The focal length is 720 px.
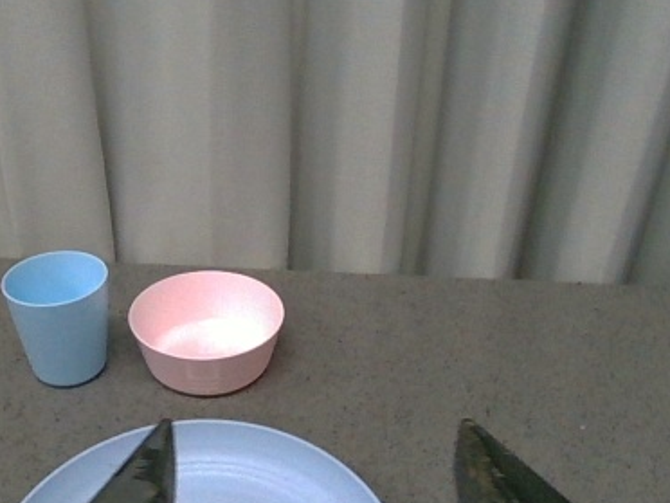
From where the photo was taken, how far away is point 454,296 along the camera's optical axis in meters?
0.689

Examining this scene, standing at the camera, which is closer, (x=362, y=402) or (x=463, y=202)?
(x=362, y=402)

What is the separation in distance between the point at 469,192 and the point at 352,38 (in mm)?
187

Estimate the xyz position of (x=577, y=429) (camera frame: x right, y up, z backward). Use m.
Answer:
(0.171, -0.128, -0.533)

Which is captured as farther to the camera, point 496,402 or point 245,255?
point 245,255

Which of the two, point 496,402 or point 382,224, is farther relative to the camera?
point 382,224

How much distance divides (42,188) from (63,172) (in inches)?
1.12

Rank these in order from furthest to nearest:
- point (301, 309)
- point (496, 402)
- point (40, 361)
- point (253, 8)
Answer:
point (301, 309), point (253, 8), point (496, 402), point (40, 361)

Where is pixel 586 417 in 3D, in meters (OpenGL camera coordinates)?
(0.182, -0.122, -0.546)

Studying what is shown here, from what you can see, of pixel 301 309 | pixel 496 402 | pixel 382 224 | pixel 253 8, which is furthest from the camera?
pixel 382 224

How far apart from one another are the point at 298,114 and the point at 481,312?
0.246 meters

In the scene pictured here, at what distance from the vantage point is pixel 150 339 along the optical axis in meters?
0.570

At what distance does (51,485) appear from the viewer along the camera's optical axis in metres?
0.405

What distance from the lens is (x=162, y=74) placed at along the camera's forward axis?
2.004 ft

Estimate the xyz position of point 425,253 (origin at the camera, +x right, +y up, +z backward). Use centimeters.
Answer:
(9.1, -0.2, -75.6)

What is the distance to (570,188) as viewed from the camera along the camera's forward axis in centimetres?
71.1

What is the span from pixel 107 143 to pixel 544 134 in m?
0.404

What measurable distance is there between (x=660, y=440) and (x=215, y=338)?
1.120ft

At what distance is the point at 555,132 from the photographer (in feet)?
2.284

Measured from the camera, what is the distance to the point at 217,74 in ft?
1.973

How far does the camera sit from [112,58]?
614 millimetres

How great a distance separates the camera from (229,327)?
0.611 m

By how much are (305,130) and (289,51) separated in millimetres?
79
